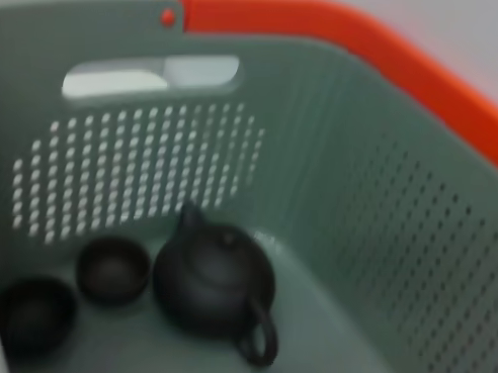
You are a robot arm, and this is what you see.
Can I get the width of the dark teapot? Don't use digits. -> eight centimetres
